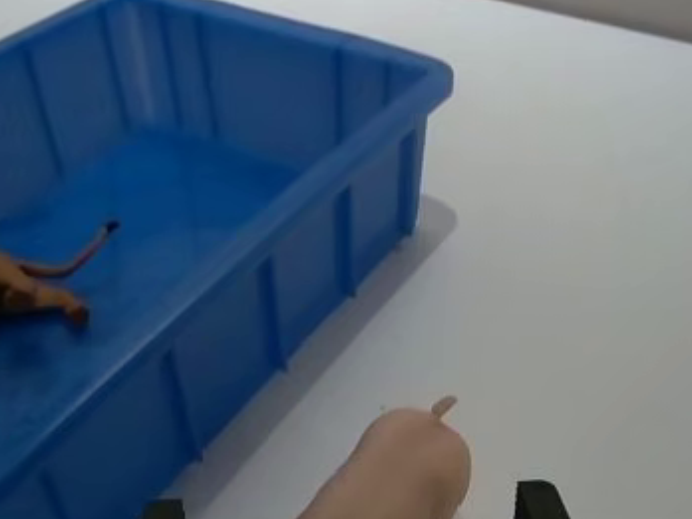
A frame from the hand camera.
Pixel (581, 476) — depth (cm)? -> Its depth is about 24.8 cm.
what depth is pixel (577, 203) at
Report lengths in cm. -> It's 36.1 cm away.
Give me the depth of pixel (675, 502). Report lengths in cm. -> Estimated at 24.0 cm.
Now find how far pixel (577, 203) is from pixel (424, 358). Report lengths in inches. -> ~4.8 in
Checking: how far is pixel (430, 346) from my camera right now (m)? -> The camera is 0.292 m from pixel (430, 346).
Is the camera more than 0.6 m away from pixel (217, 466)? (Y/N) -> N
